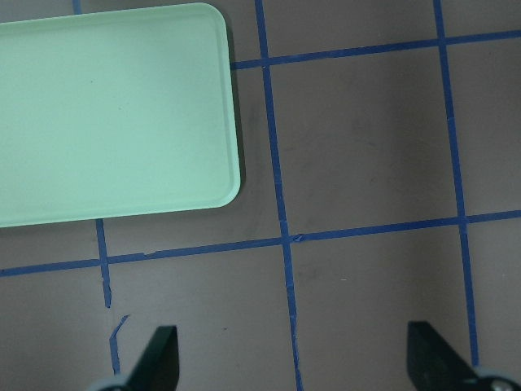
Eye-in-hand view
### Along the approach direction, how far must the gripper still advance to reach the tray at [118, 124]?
35.4 centimeters.

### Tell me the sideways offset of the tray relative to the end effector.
20.6 centimeters to the left.

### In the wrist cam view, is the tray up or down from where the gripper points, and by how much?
11.8 centimeters up.

